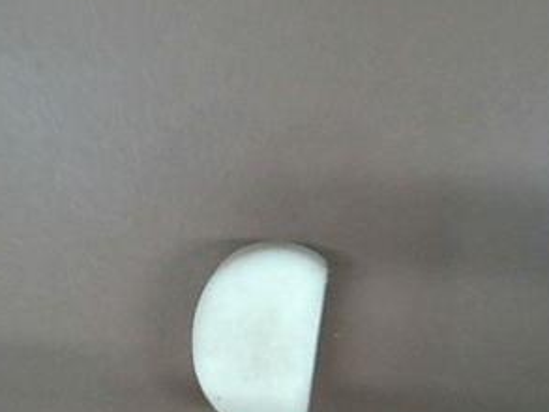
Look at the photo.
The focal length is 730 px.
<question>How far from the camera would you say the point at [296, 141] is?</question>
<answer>Approx. 10.0 in.</answer>
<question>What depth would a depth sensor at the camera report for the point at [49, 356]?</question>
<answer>Approx. 10.2 in.</answer>
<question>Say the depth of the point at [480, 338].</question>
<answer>Approx. 10.2 in.</answer>
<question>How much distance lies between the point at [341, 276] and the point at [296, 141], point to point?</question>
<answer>Approx. 2.0 in.</answer>
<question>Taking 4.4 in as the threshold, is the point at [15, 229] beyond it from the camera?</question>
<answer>Yes.</answer>
